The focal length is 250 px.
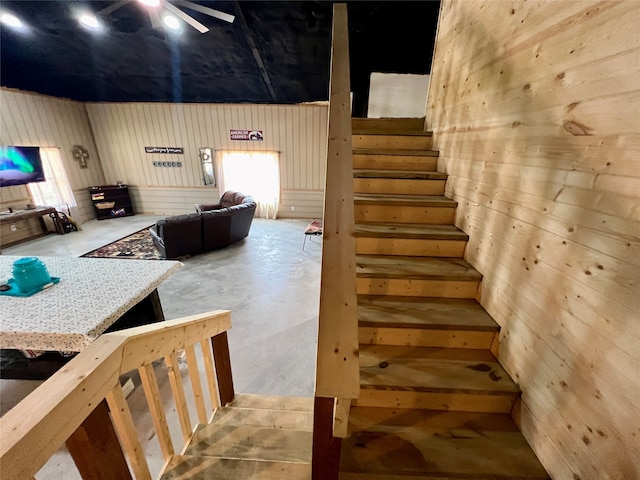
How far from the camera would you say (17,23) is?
4.00 meters

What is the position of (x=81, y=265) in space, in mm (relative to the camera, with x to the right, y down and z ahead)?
(-2203, 236, 2307)

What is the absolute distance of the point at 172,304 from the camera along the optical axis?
321cm

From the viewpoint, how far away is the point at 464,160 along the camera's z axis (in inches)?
72.3

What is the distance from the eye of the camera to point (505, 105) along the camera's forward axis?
1.42m

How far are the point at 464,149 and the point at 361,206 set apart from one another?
852 millimetres

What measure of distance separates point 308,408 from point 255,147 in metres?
6.50

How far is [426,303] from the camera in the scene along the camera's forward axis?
62.0 inches

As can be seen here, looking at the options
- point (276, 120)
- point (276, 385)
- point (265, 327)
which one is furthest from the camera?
point (276, 120)

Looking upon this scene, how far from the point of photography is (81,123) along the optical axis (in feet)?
21.5

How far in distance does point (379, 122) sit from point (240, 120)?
5208 millimetres

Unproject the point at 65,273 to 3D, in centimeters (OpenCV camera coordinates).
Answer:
(-220, 29, 216)

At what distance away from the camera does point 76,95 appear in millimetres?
6414

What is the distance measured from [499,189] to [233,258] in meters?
4.21

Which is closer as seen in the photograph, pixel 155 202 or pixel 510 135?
pixel 510 135

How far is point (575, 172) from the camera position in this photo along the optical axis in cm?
98

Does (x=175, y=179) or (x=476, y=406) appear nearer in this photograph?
(x=476, y=406)

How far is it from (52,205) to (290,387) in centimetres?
745

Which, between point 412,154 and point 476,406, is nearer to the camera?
point 476,406

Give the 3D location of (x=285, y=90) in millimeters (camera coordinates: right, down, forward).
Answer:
(-862, -3735, 6238)

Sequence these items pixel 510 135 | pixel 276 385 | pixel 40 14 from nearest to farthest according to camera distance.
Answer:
pixel 510 135, pixel 276 385, pixel 40 14

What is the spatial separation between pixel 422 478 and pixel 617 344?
0.88 meters

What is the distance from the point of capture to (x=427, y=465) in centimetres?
108
